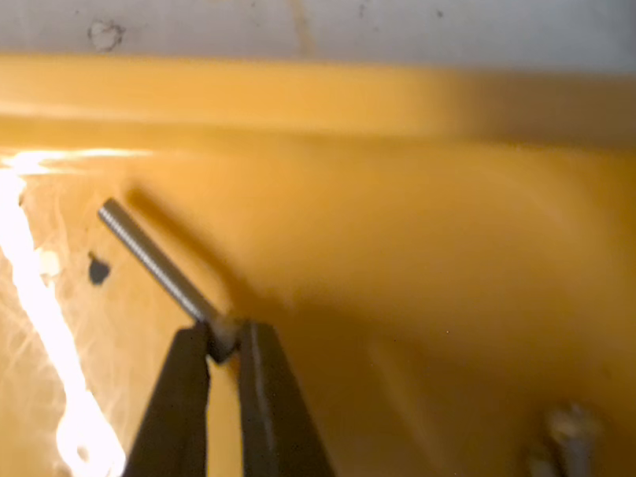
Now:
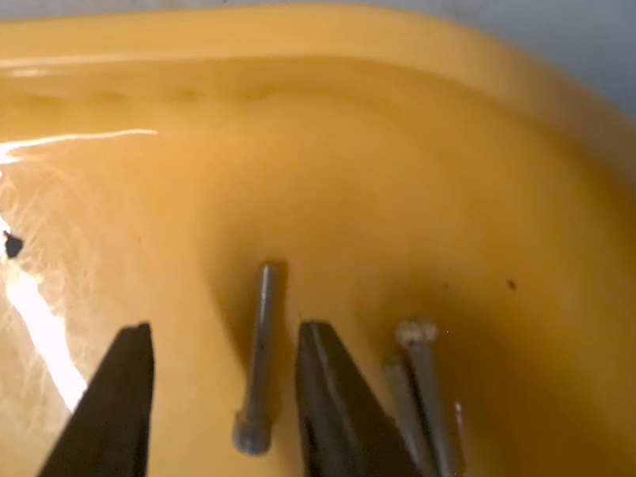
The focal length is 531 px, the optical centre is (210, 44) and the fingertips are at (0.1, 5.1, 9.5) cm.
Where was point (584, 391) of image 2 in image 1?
out of view
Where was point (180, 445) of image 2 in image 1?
out of view
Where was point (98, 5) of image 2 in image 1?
[212, 5]
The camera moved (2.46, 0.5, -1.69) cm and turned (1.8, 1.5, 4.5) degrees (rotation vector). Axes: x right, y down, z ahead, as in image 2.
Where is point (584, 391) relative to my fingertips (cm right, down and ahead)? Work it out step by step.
Match in image 1: out of view, so can't triangulate
Depth ≈ 10.4 cm
Right of the camera ≈ 7.3 cm
Down from the camera ≈ 6.4 cm
Offset = (right, down, depth) − fingertips = (7.3, 6.4, 10.4) − (0.1, 5.1, 9.5) = (7.2, 1.3, 0.9) cm
Between the fingers? no
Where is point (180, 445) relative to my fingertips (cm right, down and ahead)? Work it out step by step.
Match in image 1: out of view, so can't triangulate
Depth ≈ 12.1 cm
Right of the camera ≈ -0.7 cm
Down from the camera ≈ 8.5 cm
Offset = (right, down, depth) − fingertips = (-0.7, 8.5, 12.1) − (0.1, 5.1, 9.5) = (-0.8, 3.4, 2.6) cm
Between the fingers? no
